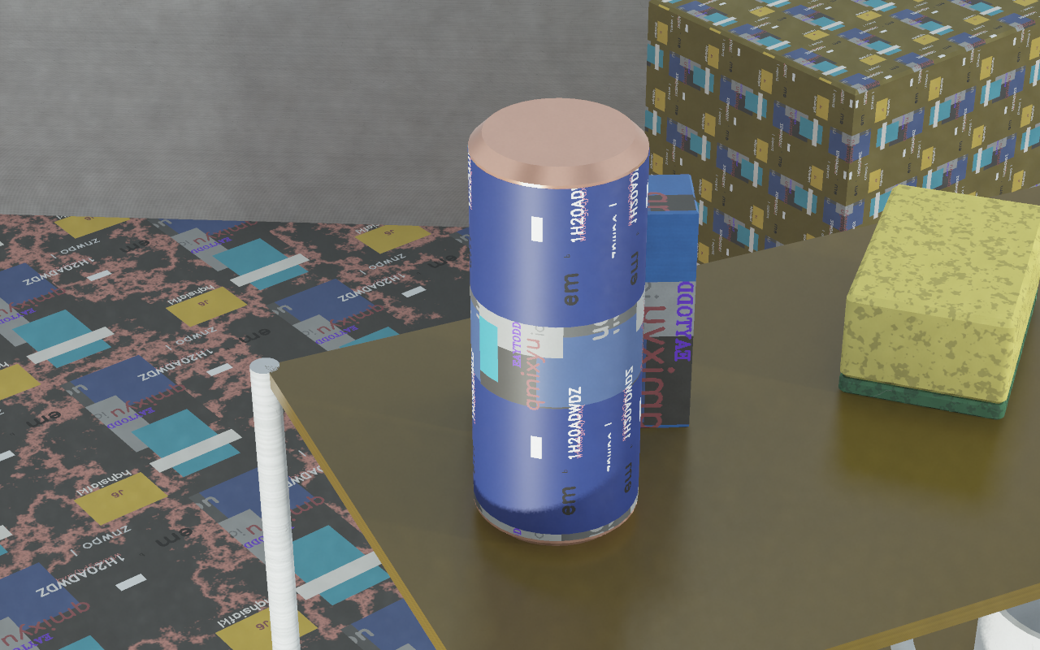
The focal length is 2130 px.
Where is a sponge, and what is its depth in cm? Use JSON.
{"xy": [942, 302], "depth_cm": 72.1}
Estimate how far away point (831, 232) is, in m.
2.505
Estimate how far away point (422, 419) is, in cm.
73.2
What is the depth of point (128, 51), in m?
3.509
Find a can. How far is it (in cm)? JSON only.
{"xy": [556, 317], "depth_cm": 62.3}
